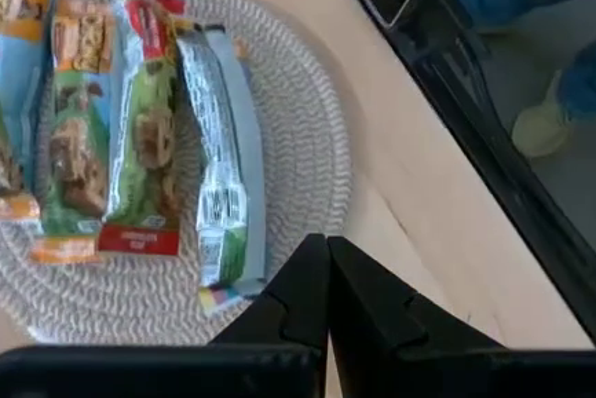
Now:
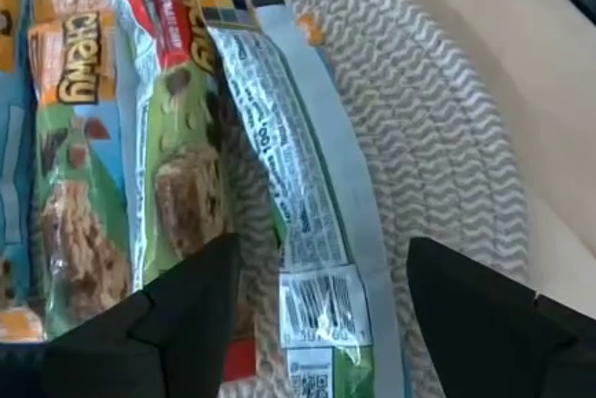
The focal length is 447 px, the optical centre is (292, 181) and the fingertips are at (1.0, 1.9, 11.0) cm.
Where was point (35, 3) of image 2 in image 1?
[57, 1]
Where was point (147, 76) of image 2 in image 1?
[133, 61]
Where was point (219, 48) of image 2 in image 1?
[182, 52]
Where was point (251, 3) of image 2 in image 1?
[204, 28]
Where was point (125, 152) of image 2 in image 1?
[112, 105]
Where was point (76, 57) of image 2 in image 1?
[87, 43]
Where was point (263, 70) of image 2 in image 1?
[206, 69]
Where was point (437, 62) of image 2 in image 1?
[313, 82]
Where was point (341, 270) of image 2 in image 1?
[236, 186]
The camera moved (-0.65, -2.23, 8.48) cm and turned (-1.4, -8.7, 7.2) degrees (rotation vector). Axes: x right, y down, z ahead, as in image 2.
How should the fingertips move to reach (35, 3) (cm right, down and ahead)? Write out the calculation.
Match in image 1: (57, 1)
Lens distortion: small
Without the rotation = (57, 1) rotated by (1.4, 8.7, -7.2) degrees = (116, 26)
Shift in x = 116 - 35 = 81 px
Pixels from centre = 116 - 292 = -176 px
Depth = (focal length × move right - pixels from centre × move ahead) / shift = (447 × (-0.65) - (-176) × 8.48) / 81 = (-290.55 - (-1492.48)) / 81 = 1201.93 / 81 = 14.8 cm
Right of the camera = (x - centre x) × depth / focal length = (35 - 292) × 14.8 / 447 = -8.5 cm
Down from the camera = (y - centre y) × depth / focal length = (3 - 181) × 14.8 / 447 = -5.9 cm
Offset = (right, down, depth) - fingertips = (-8.5, -5.9, 14.8) - (1.0, 1.9, 11.0) = (-9.5, -7.8, 3.8) cm
Between the fingers? no
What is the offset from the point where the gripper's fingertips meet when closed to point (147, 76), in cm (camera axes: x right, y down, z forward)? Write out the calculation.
Match in image 1: (133, 61)
Lens distortion: small
Without the rotation = (133, 61) rotated by (1.4, 8.7, -7.2) degrees = (191, 71)
Shift in x = 191 - 147 = 44 px
Pixels from centre = 191 - 292 = -101 px
Depth = (focal length × move right - pixels from centre × move ahead) / shift = (447 × (-0.65) - (-101) × 8.48) / 44 = (-290.55 - (-856.48)) / 44 = 565.93 / 44 = 12.9 cm
Right of the camera = (x - centre x) × depth / focal length = (147 - 292) × 12.9 / 447 = -4.2 cm
Down from the camera = (y - centre y) × depth / focal length = (76 - 181) × 12.9 / 447 = -3.0 cm
Offset = (right, down, depth) - fingertips = (-4.2, -3.0, 12.9) - (1.0, 1.9, 11.0) = (-5.2, -4.9, 1.9) cm
Between the fingers? no
